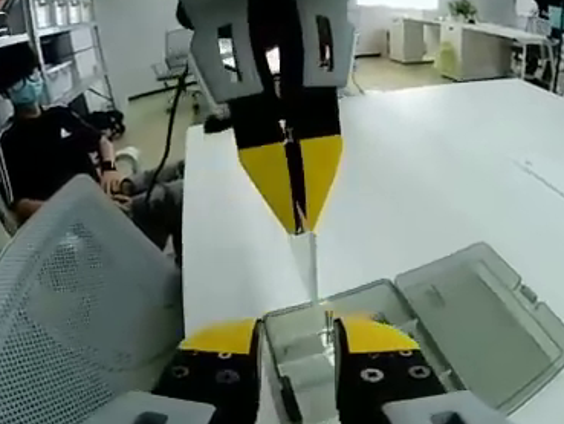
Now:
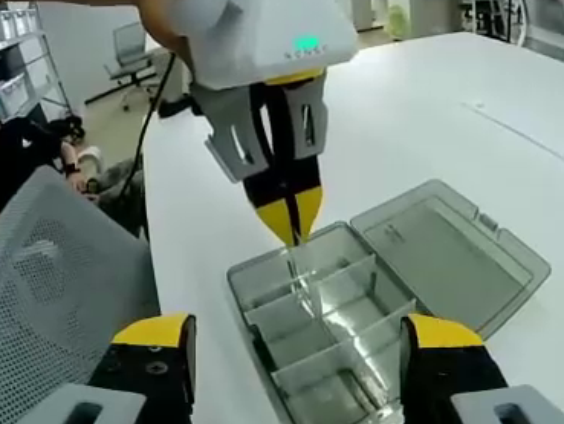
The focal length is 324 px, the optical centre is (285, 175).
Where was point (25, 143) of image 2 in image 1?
[63, 133]
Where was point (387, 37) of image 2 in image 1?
[437, 74]
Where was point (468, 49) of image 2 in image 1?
[515, 96]
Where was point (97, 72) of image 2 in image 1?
[144, 71]
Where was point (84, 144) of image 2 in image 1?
[123, 142]
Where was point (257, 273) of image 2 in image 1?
[293, 321]
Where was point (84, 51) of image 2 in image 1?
[134, 48]
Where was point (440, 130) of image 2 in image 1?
[489, 186]
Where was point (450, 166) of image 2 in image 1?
[496, 226]
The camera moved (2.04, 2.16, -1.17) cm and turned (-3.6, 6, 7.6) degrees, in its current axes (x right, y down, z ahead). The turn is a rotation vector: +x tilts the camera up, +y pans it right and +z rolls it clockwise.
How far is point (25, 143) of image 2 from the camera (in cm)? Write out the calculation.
Match in image 1: (63, 133)
Lens distortion: too large to triangulate
Estimated depth ≈ 89.5 cm
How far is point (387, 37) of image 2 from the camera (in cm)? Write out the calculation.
Match in image 1: (437, 74)
Lens distortion: too large to triangulate
Estimated depth ≈ 399.6 cm
